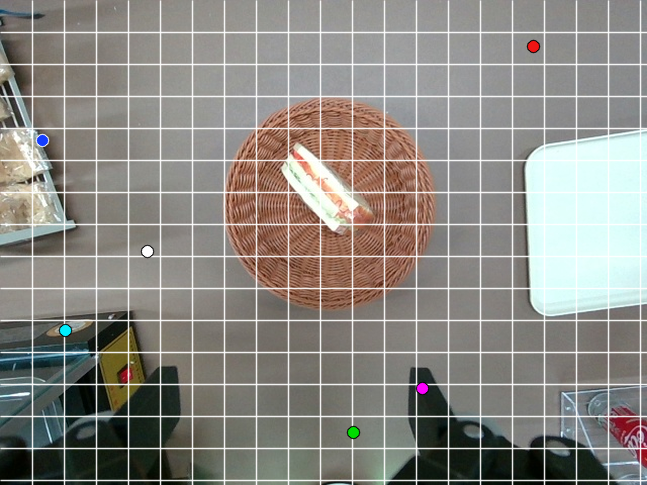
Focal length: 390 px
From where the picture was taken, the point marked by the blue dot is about 59cm away.
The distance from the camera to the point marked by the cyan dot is 58cm.
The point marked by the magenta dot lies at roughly 13cm from the camera.
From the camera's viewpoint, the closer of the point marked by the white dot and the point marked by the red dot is the point marked by the red dot.
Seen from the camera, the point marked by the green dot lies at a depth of 68cm.
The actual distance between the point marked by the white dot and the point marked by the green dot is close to 46cm.
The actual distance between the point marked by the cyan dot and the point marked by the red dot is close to 79cm.
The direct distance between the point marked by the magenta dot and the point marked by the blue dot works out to 69cm.
